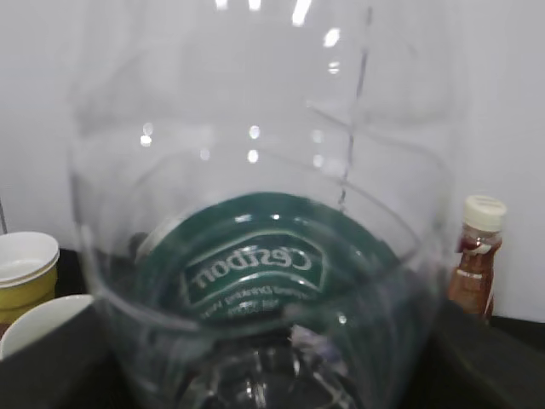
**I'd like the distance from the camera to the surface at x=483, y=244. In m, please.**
About 0.32m

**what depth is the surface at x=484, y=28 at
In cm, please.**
About 32cm

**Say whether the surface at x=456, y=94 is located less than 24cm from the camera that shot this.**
No

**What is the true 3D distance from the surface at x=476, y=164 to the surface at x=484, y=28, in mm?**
About 111mm

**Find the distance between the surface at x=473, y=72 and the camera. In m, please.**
About 0.34m

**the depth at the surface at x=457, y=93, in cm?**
About 35cm

